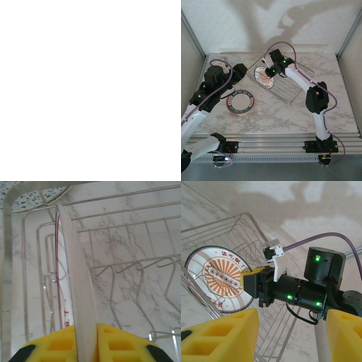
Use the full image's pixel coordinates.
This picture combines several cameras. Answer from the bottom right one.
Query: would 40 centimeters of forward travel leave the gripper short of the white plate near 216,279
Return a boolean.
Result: False
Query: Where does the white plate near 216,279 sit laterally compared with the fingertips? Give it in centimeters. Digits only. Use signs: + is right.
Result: -19.2
